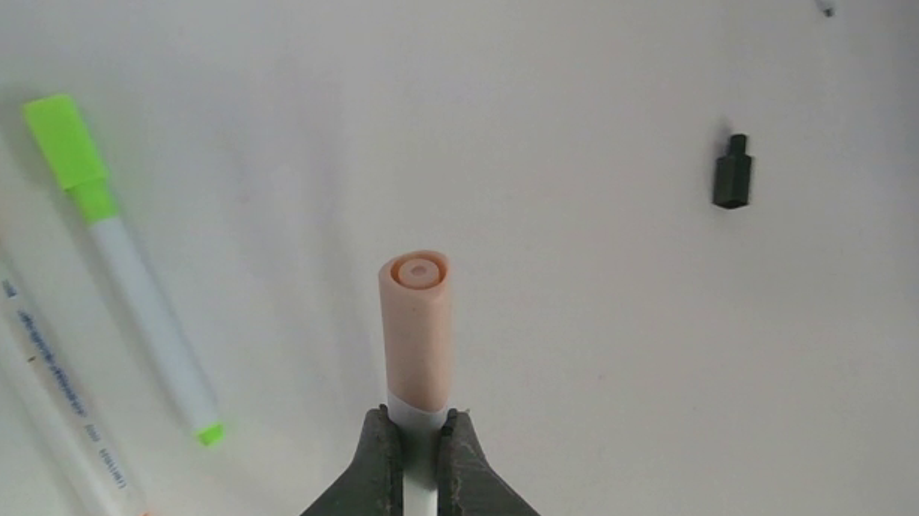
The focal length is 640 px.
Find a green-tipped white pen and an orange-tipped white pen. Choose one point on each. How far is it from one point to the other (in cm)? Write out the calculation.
Green-tipped white pen: at (53, 115), depth ≈ 17.4 cm
Orange-tipped white pen: at (3, 310), depth ≈ 17.0 cm
Difference across the image ≈ 5.5 cm
Depth difference = 17.4 - 17.0 = 0.4 cm
Total distance = √(difference across the image² + depth difference²) = √(5.5² + 0.4²) = 5.5 cm
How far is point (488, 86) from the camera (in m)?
0.248
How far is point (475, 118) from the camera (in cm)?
24.5
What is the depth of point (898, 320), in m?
0.363
